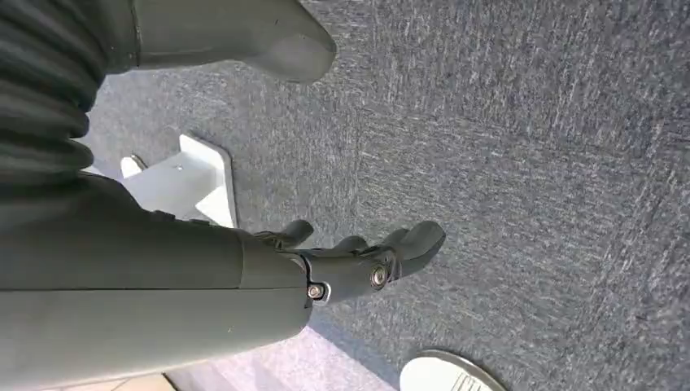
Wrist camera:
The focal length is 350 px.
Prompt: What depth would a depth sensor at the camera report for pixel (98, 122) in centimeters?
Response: From the lens, pixel (98, 122) is about 176.5 centimeters away.

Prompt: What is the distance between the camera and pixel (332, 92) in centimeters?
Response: The camera is separated from pixel (332, 92) by 75.6 centimeters.

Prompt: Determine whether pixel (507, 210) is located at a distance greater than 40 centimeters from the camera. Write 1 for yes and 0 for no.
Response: 1

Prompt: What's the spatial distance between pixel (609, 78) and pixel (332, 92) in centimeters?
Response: The distance of pixel (609, 78) from pixel (332, 92) is about 48.4 centimeters.

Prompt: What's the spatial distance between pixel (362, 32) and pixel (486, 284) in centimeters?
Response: Pixel (362, 32) and pixel (486, 284) are 54.4 centimeters apart.

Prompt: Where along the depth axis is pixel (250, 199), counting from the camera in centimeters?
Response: In camera coordinates, pixel (250, 199) has a depth of 112.5 centimeters.

